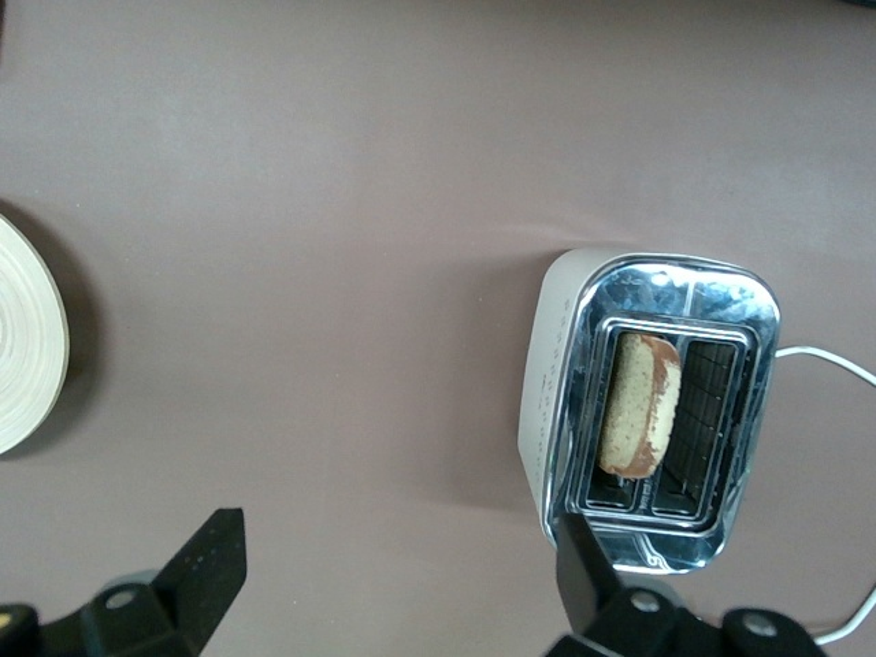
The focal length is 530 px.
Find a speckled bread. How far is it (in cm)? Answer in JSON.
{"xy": [641, 404], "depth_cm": 37.3}
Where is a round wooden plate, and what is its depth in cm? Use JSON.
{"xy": [25, 342], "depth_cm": 53.5}
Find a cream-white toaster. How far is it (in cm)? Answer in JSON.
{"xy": [556, 398], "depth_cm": 40.0}
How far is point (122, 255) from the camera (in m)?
0.553
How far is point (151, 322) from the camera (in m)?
0.566
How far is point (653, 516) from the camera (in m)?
0.416
